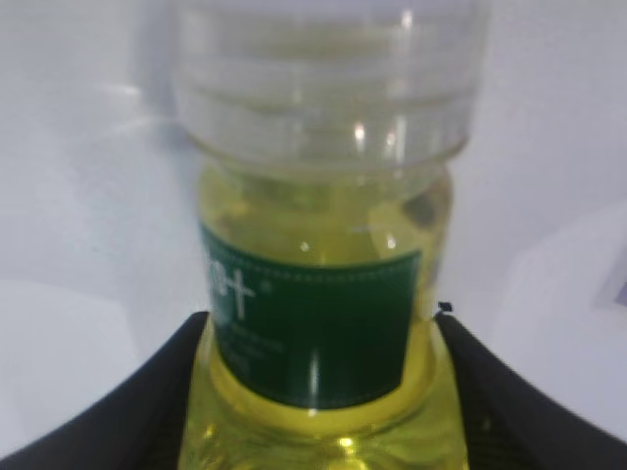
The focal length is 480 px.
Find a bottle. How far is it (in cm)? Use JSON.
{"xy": [325, 110], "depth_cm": 10.4}
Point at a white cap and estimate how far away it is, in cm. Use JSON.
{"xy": [299, 83], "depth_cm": 10.0}
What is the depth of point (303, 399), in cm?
7.5
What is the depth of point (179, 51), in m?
0.10
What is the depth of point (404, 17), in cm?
9.5
